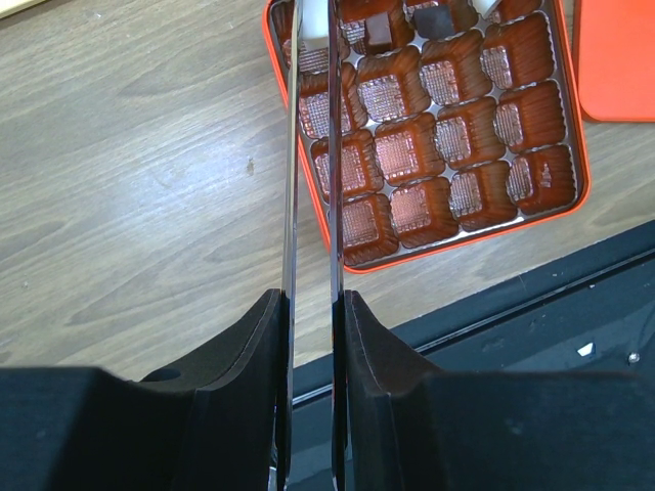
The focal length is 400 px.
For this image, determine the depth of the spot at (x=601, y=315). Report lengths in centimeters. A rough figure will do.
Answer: 35 centimetres
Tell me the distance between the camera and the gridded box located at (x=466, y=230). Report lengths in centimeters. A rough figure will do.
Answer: 27 centimetres
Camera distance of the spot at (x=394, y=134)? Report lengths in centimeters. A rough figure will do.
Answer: 30 centimetres
